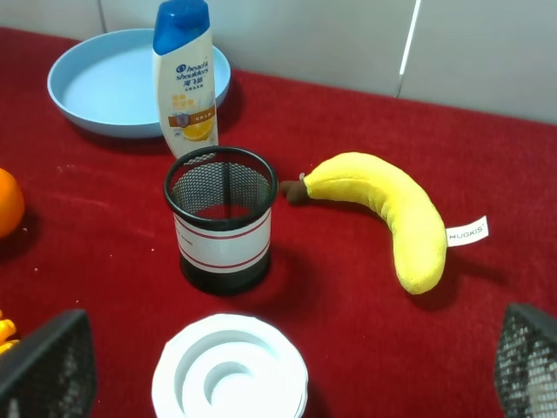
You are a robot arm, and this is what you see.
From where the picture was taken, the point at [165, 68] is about 478 millimetres away.
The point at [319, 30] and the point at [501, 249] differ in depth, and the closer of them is the point at [501, 249].
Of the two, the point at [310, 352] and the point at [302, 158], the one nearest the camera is the point at [310, 352].
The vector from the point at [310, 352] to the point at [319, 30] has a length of 398 millimetres.
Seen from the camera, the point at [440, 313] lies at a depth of 442 millimetres.
